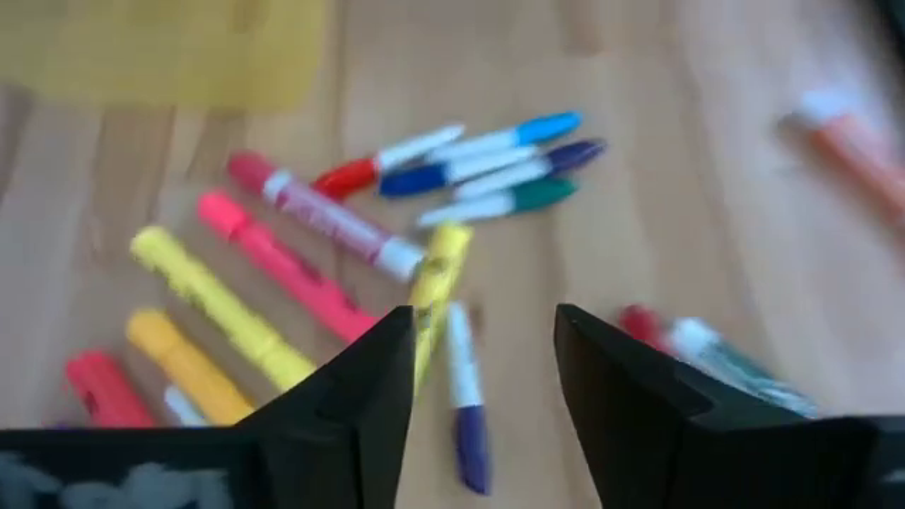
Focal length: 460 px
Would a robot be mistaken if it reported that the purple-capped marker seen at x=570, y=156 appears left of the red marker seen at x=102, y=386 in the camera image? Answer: yes
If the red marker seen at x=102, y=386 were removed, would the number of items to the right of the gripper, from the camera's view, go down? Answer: no
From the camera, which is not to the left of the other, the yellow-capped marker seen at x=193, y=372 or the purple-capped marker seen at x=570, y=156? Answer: the purple-capped marker
